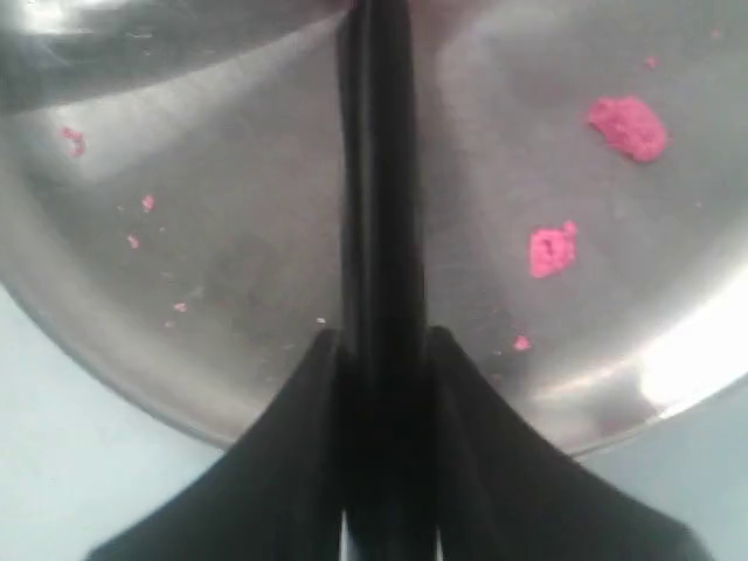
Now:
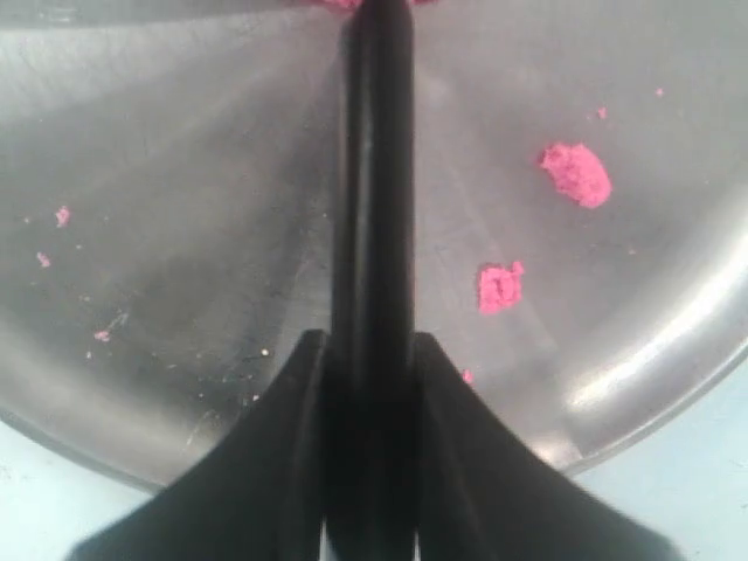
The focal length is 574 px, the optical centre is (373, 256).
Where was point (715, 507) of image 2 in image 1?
out of view
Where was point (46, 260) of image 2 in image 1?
[135, 241]
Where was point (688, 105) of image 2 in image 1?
[746, 44]
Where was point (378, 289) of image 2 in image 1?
moved
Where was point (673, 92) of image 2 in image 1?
[727, 32]
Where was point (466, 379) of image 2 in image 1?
[519, 345]
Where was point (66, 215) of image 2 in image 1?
[151, 202]
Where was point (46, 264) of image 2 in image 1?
[135, 245]
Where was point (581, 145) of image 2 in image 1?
[631, 96]
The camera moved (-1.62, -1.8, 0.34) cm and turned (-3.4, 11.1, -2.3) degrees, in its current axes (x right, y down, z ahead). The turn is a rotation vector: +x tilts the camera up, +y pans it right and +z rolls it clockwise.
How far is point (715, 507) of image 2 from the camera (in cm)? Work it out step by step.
In image 1: out of view, so can't triangulate
Estimated depth ≈ 17.3 cm
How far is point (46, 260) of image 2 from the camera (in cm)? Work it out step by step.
In image 1: (135, 241)
Lens distortion: small
With the camera's turn undone = (135, 241) rotated by (3.4, -11.1, 2.3) degrees = (-8, 190)
Parallax in y = 190 − 260 = -70 px
Pixels from centre = 190 − 256 = -66 px
Depth = (focal length × move down − pixels from centre × move ahead) ÷ parallax = (574 × (-1.8) − (-66) × 0.34) ÷ (-70) = (-1033.2 − (-22.44)) ÷ (-70) = -1010.76 ÷ (-70) = 14.4 cm
